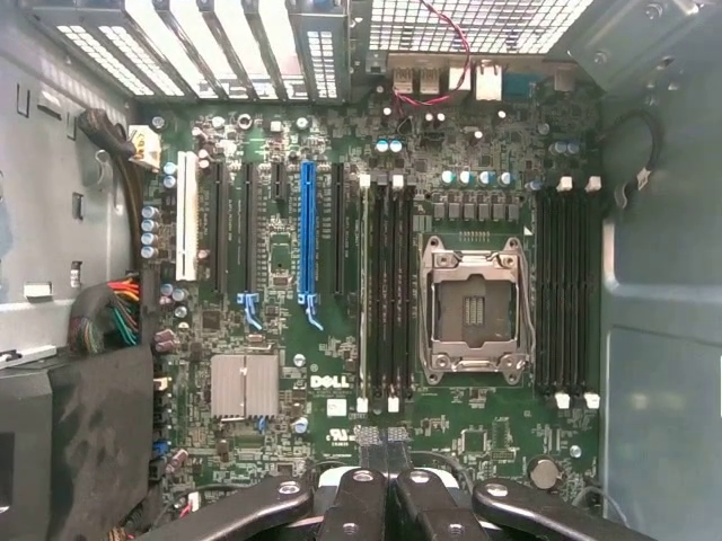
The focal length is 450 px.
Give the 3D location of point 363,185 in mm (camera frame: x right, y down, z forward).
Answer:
(2, -60, 296)

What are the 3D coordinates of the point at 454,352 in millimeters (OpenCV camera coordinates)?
(65, 53, 310)

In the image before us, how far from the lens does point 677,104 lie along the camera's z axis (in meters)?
0.247

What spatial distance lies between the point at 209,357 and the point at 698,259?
304 mm

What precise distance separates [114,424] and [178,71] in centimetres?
20.9

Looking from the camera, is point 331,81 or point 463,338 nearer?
point 331,81

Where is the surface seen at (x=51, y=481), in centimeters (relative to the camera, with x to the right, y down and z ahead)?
(-13.6, 9.1, 19.3)

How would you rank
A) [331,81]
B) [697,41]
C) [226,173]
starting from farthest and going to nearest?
[226,173], [331,81], [697,41]

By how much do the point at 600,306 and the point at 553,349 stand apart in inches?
1.91

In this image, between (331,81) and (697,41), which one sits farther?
(331,81)

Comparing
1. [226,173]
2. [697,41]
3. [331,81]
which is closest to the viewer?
[697,41]

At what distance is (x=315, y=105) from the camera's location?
1.031 ft

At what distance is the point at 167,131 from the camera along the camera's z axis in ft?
1.023

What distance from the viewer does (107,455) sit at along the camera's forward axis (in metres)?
0.234

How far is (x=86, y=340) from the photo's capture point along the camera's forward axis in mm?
240

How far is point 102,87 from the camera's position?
272 millimetres

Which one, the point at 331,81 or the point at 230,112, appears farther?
the point at 230,112

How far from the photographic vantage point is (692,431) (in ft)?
0.767

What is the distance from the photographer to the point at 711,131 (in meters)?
0.226

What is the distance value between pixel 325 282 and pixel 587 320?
0.617 feet

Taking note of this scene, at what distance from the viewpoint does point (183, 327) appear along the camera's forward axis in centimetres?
31.1

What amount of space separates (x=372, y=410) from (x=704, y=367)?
19.3 cm

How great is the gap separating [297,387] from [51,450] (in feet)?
0.494
